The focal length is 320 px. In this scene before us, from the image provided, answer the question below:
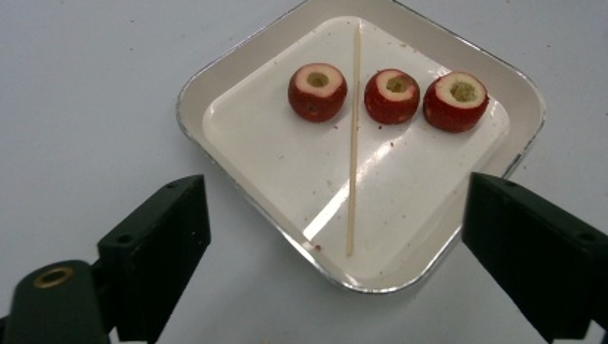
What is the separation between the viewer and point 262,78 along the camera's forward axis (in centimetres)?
19.2

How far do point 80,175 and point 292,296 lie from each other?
0.128 meters

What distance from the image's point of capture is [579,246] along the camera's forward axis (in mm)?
60

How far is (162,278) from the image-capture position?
7.2cm

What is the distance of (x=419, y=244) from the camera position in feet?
0.473

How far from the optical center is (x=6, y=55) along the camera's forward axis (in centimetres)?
20.8

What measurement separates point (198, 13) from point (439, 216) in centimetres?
20.5

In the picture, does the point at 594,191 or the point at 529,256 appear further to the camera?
the point at 594,191

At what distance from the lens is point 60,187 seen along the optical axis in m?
0.164

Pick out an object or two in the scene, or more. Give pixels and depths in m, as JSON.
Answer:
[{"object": "thin wooden skewer", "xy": [353, 143], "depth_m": 0.169}, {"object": "white tray", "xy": [210, 77], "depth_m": 0.177}]

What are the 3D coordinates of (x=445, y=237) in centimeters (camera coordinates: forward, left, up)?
(13.4, -6.0, -2.7)

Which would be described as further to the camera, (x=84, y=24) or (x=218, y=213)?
(x=84, y=24)

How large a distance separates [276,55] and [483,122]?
0.418 feet

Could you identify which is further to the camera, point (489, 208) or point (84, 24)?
point (84, 24)

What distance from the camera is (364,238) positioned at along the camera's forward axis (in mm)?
147

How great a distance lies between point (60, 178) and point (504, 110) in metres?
0.244

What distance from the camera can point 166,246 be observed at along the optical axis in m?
0.073

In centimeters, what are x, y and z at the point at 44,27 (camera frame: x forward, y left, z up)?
(22.0, 18.0, 10.1)
